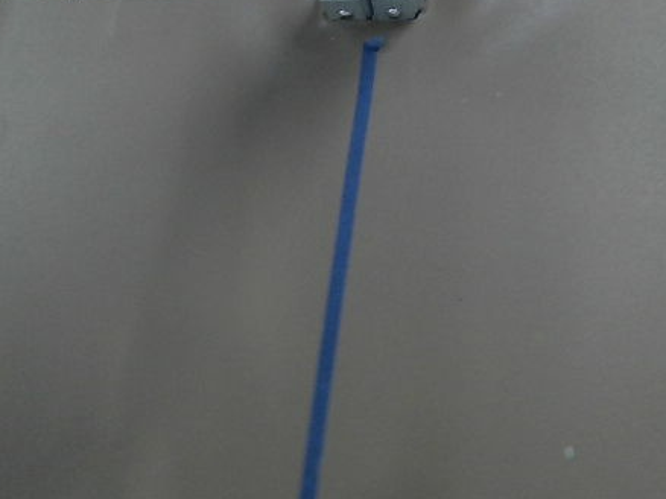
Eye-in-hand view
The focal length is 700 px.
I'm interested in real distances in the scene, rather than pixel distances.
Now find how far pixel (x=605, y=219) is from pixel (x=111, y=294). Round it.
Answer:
30 cm
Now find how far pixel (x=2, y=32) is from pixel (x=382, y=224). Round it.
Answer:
33 cm
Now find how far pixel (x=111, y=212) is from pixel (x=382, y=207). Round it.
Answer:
18 cm
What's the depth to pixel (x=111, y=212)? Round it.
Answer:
46 cm
